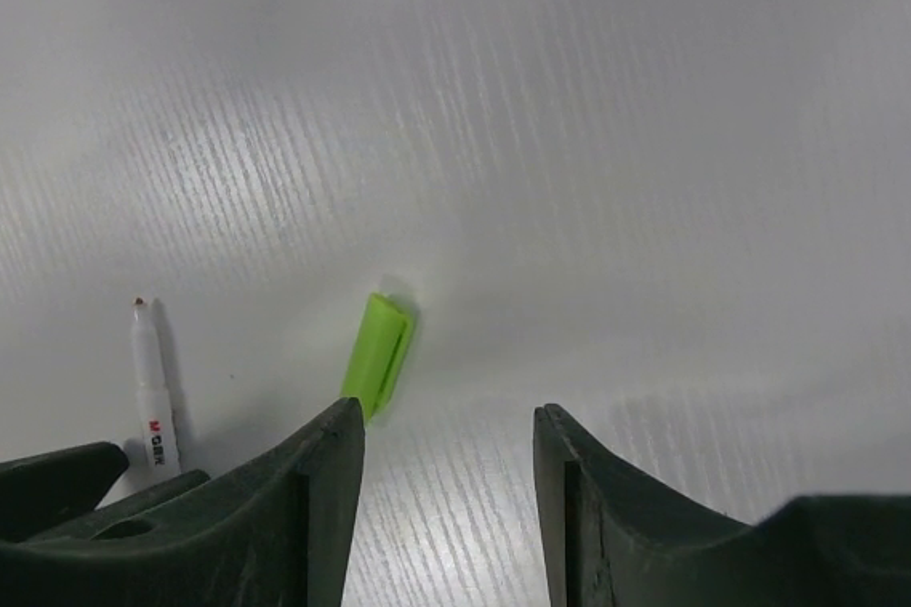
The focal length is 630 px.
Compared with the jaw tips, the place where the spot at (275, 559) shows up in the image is lower.
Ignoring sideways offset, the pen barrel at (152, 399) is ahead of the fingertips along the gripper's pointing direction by 34 mm.
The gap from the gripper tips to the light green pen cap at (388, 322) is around 45 mm.
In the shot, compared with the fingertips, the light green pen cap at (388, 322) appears higher.
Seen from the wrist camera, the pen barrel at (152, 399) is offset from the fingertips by 104 mm left.
